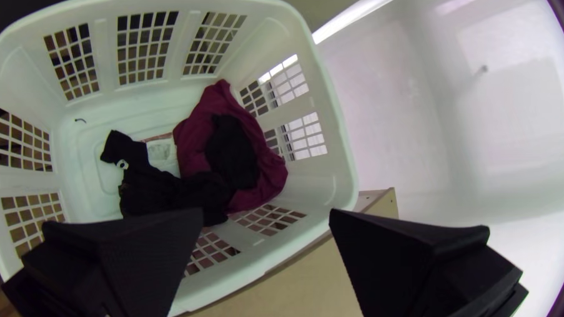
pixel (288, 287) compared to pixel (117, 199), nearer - pixel (288, 287)
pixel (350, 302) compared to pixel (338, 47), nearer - pixel (350, 302)
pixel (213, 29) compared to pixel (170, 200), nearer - pixel (213, 29)
